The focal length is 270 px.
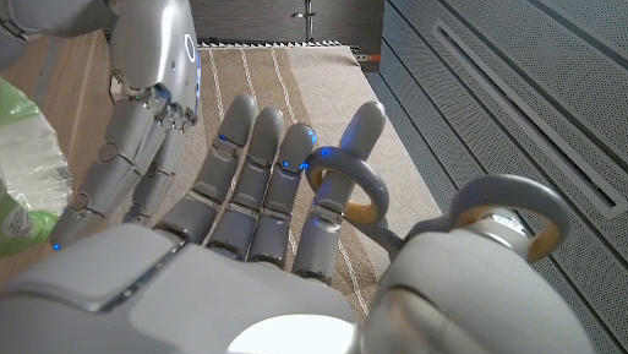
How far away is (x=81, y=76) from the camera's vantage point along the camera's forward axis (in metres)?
0.58

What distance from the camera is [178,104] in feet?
0.70

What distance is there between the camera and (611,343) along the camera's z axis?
0.99 m

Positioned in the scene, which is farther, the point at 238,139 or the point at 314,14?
the point at 314,14

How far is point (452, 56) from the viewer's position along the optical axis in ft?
5.11

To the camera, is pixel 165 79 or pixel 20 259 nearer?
pixel 165 79

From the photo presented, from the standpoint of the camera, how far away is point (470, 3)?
56.32 inches

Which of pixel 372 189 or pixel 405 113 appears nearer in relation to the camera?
pixel 372 189

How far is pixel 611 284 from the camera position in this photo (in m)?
0.99

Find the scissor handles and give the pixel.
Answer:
(509, 188)

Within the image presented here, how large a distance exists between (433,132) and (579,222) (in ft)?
2.70

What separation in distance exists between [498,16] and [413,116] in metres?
0.67

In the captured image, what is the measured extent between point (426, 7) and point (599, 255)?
1.42m

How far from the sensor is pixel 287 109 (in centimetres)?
89.8

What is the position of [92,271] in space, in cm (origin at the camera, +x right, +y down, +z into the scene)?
(-4.9, 2.0, 5.8)

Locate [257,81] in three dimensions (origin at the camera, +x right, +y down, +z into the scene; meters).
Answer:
(-0.192, -0.297, 0.945)

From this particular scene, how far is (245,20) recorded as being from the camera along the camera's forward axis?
170.3 cm

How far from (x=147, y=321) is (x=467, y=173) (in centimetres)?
171.5
